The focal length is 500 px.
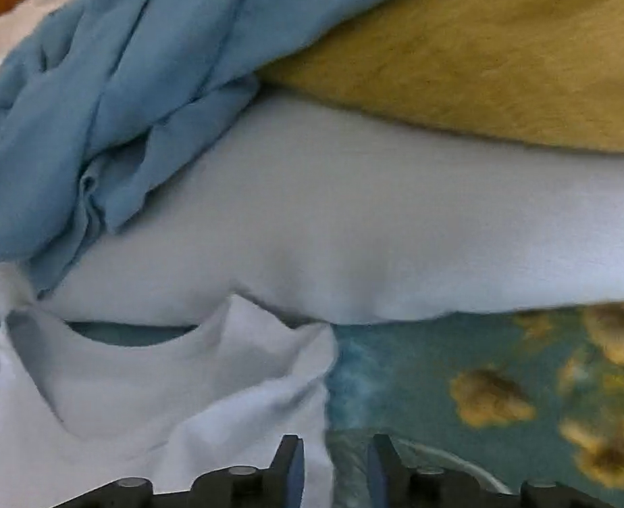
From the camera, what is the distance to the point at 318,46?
0.244m

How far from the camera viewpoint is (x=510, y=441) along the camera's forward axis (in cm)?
16.8

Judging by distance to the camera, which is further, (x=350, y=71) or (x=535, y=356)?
(x=350, y=71)

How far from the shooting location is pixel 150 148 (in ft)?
0.794

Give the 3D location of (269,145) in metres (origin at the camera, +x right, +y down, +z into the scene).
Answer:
(-0.021, -0.054, 0.247)

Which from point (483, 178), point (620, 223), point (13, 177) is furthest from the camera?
point (13, 177)

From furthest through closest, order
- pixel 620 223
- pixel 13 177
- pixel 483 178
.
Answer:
pixel 13 177 > pixel 483 178 > pixel 620 223

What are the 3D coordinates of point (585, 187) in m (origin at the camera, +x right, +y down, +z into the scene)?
(0.104, -0.029, 0.173)

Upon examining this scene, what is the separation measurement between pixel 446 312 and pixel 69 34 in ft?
0.958

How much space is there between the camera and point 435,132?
0.703 feet

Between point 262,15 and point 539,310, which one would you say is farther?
point 262,15

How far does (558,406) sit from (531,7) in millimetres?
173

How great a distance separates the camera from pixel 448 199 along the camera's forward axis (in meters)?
0.194

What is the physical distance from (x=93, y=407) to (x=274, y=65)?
0.679ft

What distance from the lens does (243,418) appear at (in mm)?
173

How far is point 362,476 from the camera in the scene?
0.179 metres

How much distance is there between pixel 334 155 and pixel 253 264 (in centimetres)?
6.1

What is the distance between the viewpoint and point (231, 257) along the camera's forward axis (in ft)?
0.722

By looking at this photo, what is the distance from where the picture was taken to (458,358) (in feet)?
0.643

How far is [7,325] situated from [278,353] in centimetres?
20.1

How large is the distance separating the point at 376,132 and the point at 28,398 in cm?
24.9

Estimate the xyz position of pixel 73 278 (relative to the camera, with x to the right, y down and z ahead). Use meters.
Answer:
(-0.130, 0.009, 0.253)

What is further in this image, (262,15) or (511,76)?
(262,15)
